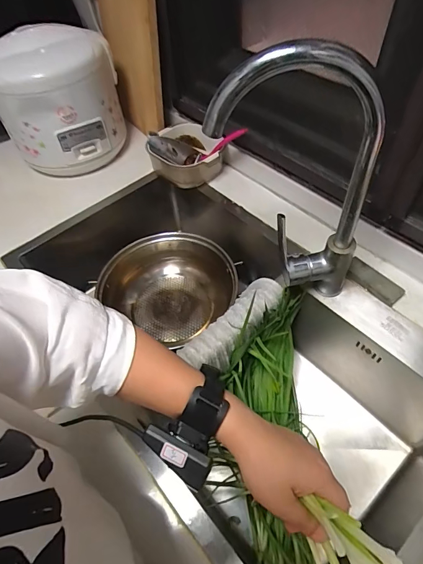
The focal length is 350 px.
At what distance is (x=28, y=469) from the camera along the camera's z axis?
0.21m

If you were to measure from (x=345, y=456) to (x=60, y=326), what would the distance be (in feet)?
1.81

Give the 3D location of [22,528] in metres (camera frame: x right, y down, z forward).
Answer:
(-0.104, 0.135, 0.193)

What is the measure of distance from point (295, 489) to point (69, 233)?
0.72 meters

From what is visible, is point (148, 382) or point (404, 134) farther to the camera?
point (404, 134)

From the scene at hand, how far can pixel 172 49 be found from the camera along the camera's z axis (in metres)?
0.93

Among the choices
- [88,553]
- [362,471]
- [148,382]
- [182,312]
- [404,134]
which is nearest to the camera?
[88,553]

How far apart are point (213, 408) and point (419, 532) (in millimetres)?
301

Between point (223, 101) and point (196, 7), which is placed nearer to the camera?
point (223, 101)

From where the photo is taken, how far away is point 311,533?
0.31m

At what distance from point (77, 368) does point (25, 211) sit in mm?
645

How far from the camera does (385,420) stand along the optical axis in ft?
2.04

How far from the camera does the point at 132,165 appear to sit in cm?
81.4

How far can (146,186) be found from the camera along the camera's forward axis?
819 millimetres

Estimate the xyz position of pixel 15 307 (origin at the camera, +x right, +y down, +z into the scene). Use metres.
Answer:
(-0.159, 0.020, 0.285)

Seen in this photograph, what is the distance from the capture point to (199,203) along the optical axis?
83.2cm

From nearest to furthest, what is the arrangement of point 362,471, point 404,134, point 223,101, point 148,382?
point 148,382
point 223,101
point 404,134
point 362,471

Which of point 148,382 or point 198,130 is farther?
point 198,130

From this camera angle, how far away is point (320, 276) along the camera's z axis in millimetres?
543

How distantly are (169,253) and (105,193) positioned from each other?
0.19m

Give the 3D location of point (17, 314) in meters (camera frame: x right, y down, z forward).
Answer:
(-0.154, 0.026, 0.280)

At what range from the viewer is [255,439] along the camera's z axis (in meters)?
0.32

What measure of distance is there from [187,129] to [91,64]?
22.6 cm
